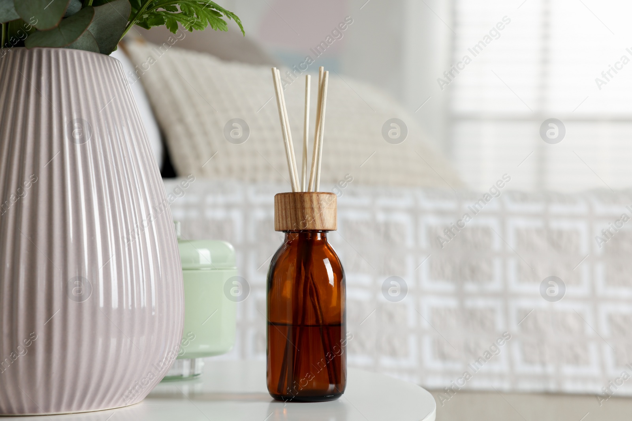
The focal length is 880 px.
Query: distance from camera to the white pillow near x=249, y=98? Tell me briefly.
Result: Depth: 52.7 in.
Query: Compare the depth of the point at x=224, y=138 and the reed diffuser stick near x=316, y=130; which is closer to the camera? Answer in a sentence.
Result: The reed diffuser stick near x=316, y=130 is closer.
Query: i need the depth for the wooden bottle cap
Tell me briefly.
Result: Around 22.9 in.
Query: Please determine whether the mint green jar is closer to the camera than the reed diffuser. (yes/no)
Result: No
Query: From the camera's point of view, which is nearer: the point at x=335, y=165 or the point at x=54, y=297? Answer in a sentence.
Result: The point at x=54, y=297 is in front.
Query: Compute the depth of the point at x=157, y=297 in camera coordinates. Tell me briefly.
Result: About 21.9 in.
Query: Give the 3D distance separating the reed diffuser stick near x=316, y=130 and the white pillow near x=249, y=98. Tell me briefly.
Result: Straight line: 29.1 in.
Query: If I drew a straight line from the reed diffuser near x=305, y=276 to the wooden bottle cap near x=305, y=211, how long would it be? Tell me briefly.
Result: About 1.7 in apart.
